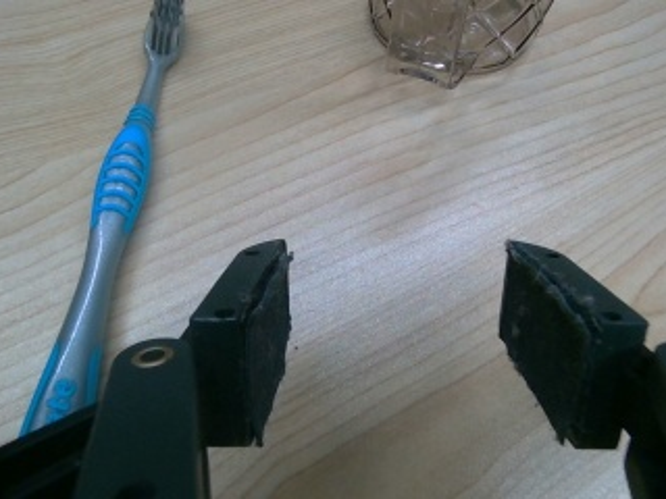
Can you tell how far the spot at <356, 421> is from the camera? About 11.2 cm from the camera.
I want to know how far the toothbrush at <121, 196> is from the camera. Its depth is about 13.1 cm.
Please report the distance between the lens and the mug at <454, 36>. 13.7 cm from the camera.
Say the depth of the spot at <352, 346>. About 12.2 cm.
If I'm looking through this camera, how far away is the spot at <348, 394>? Roughly 11.5 cm.
